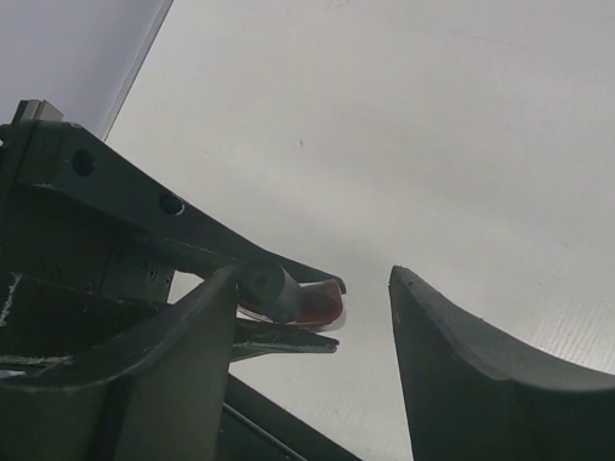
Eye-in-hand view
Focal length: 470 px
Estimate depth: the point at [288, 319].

~177 mm

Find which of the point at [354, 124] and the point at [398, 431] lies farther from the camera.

the point at [354, 124]

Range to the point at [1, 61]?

~604 mm

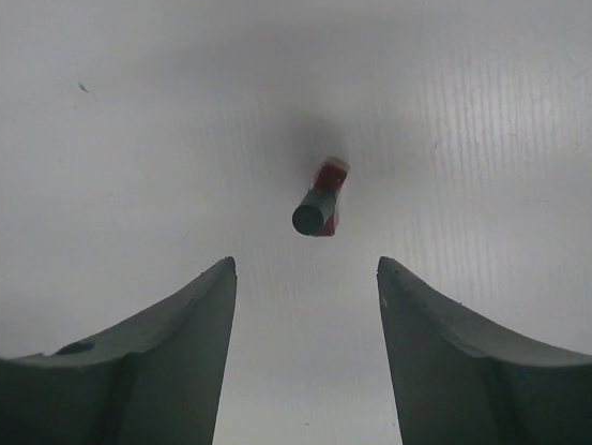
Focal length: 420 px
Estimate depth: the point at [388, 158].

~233 mm

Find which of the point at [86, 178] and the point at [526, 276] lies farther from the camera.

the point at [86, 178]

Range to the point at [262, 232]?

~260 mm

